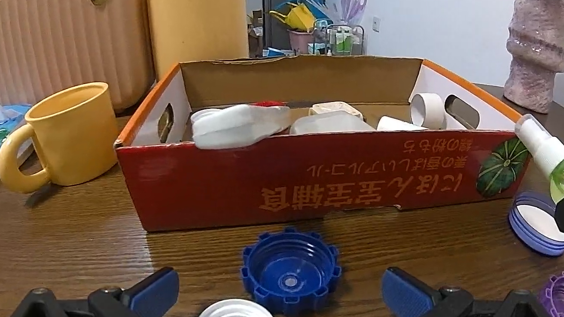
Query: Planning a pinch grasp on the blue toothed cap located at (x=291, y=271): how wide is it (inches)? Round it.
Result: 2 inches
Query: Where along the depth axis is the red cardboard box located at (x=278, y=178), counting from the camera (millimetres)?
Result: 200 millimetres
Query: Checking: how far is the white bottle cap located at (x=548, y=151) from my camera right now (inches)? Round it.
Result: 5 inches
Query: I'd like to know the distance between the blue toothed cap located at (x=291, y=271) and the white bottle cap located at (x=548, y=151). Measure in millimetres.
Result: 167 millimetres
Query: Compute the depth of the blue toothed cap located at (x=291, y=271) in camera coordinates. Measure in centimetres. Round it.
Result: 18 centimetres
